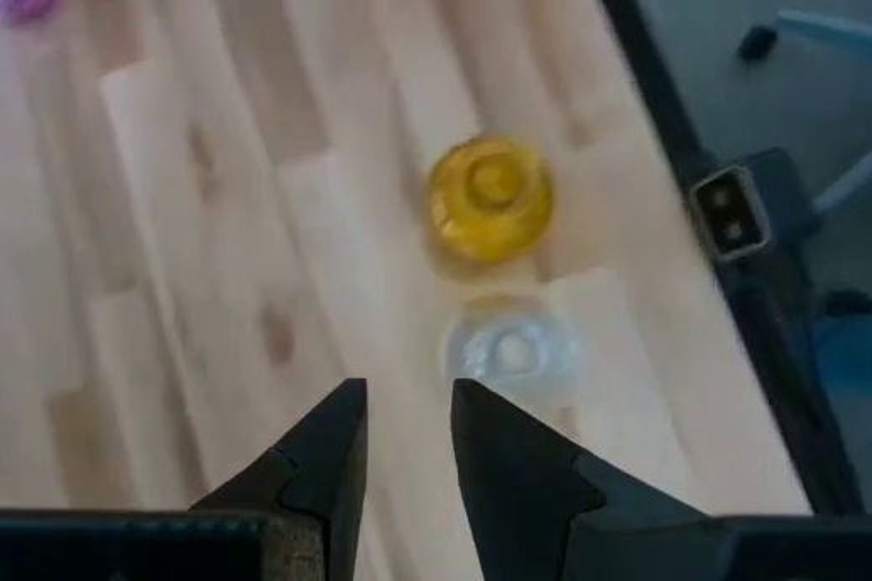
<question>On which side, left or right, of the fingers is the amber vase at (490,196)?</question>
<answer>right</answer>
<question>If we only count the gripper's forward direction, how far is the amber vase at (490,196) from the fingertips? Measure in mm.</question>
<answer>186 mm</answer>
